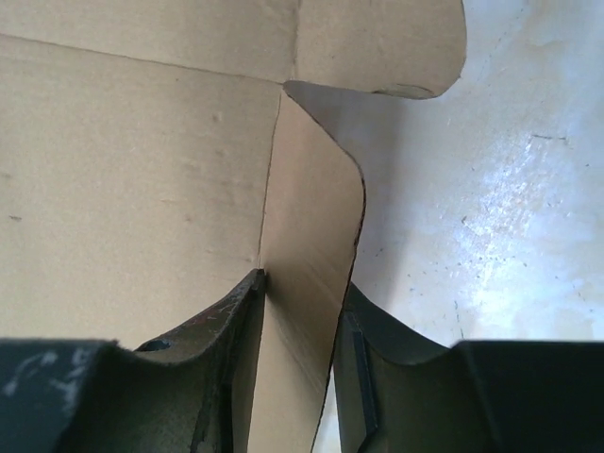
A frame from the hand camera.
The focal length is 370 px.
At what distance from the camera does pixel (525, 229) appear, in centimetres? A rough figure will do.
Close to 17 cm.
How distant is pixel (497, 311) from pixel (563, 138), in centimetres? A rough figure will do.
Best guess: 9 cm.
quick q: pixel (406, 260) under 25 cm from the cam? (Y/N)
Y
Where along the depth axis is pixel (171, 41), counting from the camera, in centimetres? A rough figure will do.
17 cm.
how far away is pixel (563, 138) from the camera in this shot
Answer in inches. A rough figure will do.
About 6 in from the camera.
